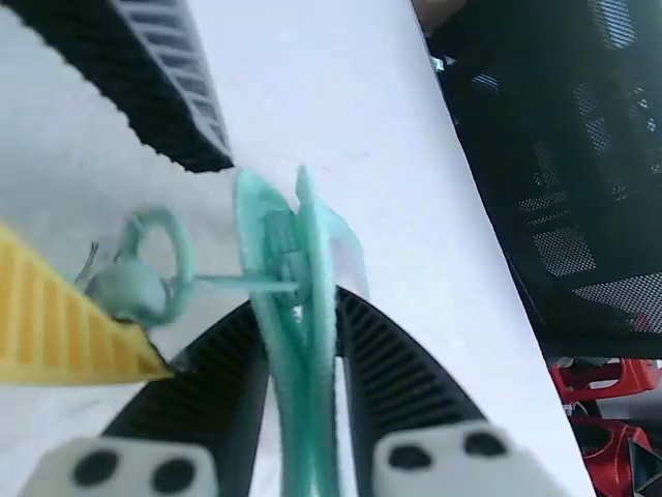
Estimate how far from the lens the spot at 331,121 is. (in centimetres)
38.3
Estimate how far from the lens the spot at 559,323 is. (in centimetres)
57.9
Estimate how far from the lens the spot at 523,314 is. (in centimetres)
49.8
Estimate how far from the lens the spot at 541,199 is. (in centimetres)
55.7
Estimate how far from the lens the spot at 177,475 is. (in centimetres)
7.2
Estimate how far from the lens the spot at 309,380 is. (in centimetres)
12.5
